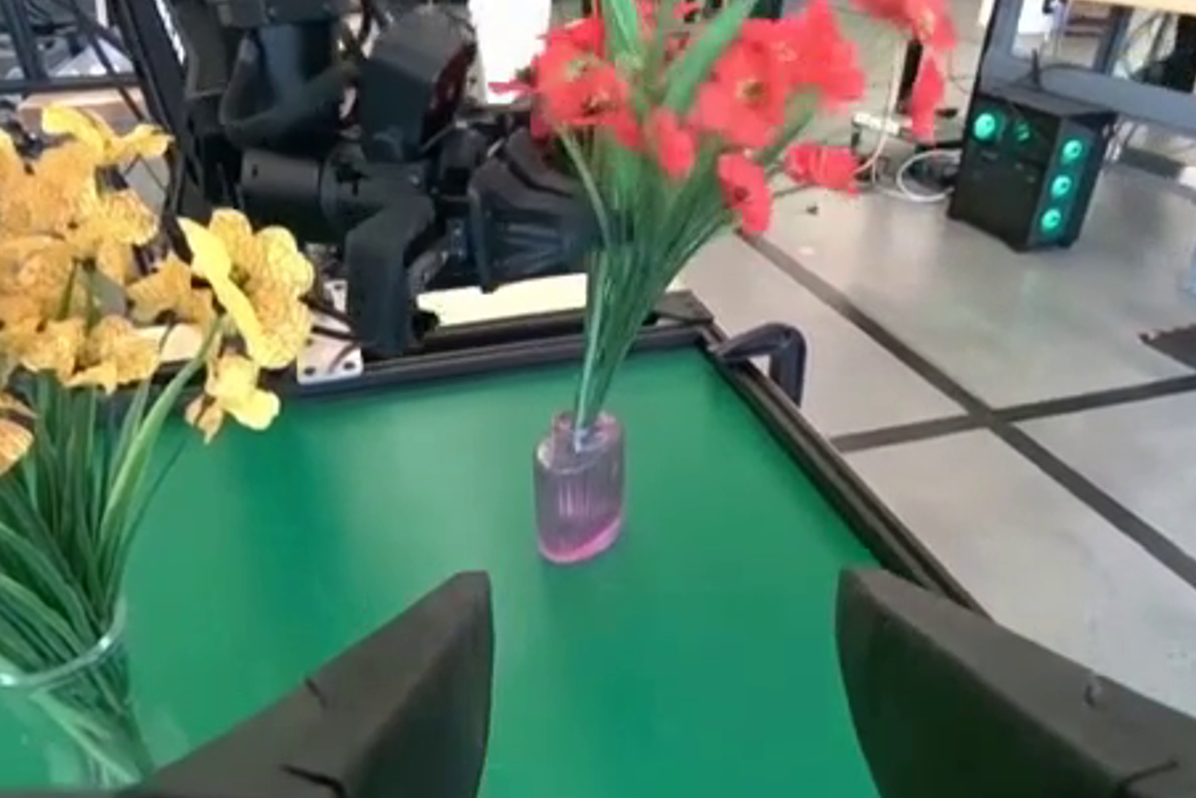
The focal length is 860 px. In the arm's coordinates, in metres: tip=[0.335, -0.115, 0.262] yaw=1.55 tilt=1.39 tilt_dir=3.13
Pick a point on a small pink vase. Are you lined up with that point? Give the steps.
Small pink vase: at (579, 494)
Going straight down, the gripper lands: below the image
Gap right in the image ≈ -0.006 m
Gap up in the image ≈ 0.335 m
Image right, in the arm's axes = (cos(yaw), sin(yaw)) = (cos(1.55), sin(1.55)) = (0.021, 1.000)
Image up, in the arm's axes = (-sin(yaw), cos(yaw)) = (-1.000, 0.021)
Move = gap right × image right + gap up × image up = -0.006 × (0.021, 1.000) + 0.335 × (-1.000, 0.021) = (-0.335, 0.001) m
New position = tip + move = (0.335, -0.115) + (-0.335, 0.001) = (0.000, -0.114) m
Length of the move = √((-0.335)² + 0.001²) = 0.335 m
Lined up (within 0.02 m)? 0.335 ≥ 0.02, so no
